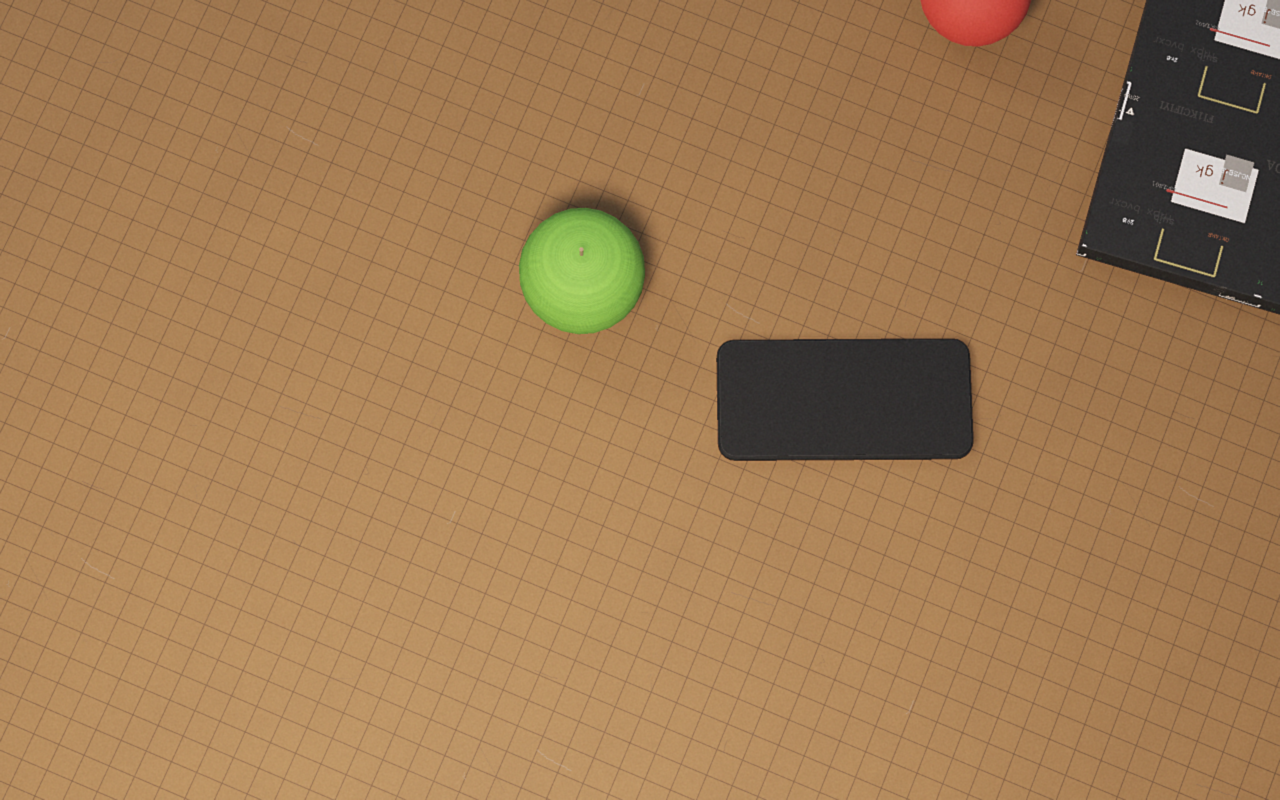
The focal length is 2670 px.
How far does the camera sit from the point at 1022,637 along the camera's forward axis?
1.64 metres

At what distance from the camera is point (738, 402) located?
1.66 meters

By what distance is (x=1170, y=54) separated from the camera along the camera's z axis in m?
1.71

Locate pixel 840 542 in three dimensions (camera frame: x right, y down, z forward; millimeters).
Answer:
(124, 88, 1652)

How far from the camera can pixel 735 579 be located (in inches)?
64.77

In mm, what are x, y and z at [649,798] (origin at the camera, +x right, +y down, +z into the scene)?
(6, 240, 1612)

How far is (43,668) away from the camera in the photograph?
5.334 feet

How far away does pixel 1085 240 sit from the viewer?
5.511ft

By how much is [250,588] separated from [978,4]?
1.903 feet

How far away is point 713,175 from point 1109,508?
1.071ft

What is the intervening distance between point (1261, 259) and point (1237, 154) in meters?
0.07

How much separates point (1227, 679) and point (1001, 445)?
0.20 m

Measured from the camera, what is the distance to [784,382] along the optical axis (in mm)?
1667

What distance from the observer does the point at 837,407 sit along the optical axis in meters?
1.66
